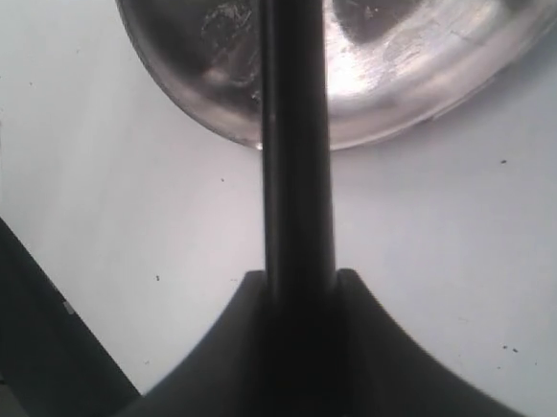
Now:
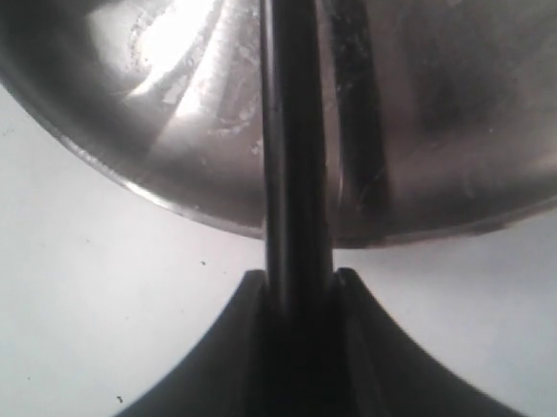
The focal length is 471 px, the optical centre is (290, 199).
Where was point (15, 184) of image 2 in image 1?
[129, 122]
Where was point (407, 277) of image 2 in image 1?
[339, 197]
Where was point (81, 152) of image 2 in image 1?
[165, 95]
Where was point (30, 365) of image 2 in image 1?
[109, 248]
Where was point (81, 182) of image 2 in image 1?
[164, 123]
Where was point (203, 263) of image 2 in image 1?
[223, 181]
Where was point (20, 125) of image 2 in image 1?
[140, 85]
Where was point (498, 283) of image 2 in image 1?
[393, 204]
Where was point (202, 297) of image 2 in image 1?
[218, 204]
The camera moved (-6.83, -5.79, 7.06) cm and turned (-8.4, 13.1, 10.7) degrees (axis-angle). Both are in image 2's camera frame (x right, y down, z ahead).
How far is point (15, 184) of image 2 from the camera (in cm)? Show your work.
In image 1: (129, 122)
Lens distortion: small
Corrected for the turn = (129, 122) rotated by (8.4, -13.1, -10.7) degrees = (-33, 83)
Parallax in y = 83 - 184 = -101 px
Pixels from centre = 83 - 199 = -116 px
Depth = (focal length * move down - pixels from centre * move ahead) / parallax = (471 * (-5.79) - (-116) * 7.06) / (-101) = (-2727.09 - (-818.96)) / (-101) = -1908.13 / (-101) = 18.9 cm
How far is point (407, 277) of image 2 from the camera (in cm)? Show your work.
In image 1: (339, 197)
Lens distortion: small
Corrected for the turn = (339, 197) rotated by (8.4, -13.1, -10.7) degrees = (223, 128)
Parallax in x = 223 - 407 = -184 px
Pixels from centre = 223 - 290 = -67 px
Depth = (focal length * move right - pixels from centre * move ahead) / parallax = (471 * (-6.83) - (-67) * 7.06) / (-184) = (-3216.93 - (-473.02)) / (-184) = -2743.91 / (-184) = 14.9 cm
